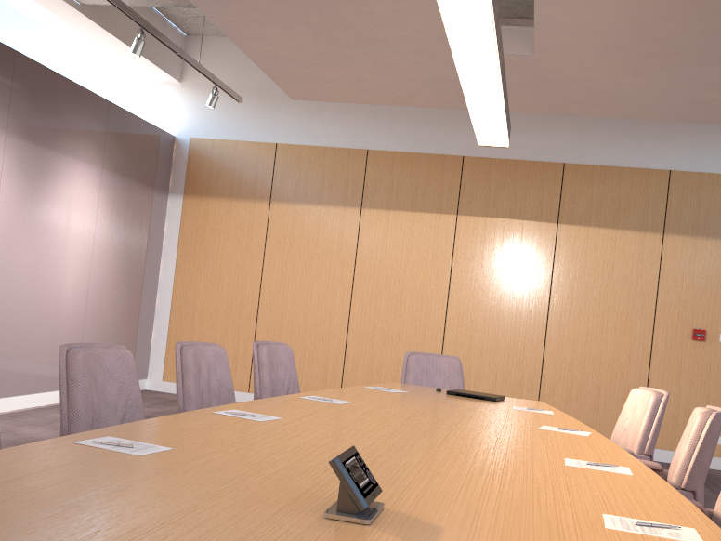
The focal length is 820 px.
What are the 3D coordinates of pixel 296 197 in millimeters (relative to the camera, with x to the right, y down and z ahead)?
(-734, -839, 9521)

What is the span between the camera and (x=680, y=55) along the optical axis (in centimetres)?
542

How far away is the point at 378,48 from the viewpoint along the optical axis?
5.96 m

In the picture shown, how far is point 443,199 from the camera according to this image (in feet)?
30.1

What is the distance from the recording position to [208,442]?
2.60 m

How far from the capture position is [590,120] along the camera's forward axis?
351 inches

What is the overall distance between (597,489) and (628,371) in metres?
6.47

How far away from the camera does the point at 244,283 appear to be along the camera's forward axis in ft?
31.4

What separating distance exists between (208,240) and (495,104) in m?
5.84

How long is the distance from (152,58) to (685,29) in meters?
6.05

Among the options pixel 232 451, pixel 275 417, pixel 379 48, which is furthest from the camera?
pixel 379 48

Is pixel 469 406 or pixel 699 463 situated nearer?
pixel 699 463

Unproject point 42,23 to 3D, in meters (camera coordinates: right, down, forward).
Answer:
(-2.95, -2.29, 7.70)

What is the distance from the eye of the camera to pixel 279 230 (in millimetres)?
9537

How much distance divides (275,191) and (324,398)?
566 centimetres

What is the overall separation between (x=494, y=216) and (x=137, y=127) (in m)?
4.00

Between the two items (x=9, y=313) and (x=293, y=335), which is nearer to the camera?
(x=9, y=313)

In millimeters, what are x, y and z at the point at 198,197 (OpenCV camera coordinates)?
(-1919, -861, 9768)

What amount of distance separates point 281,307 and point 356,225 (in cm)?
128

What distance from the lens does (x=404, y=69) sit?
20.9ft

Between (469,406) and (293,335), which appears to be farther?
(293,335)

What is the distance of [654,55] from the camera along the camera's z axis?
5.47 meters

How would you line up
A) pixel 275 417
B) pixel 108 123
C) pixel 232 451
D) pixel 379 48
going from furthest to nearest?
pixel 108 123 → pixel 379 48 → pixel 275 417 → pixel 232 451
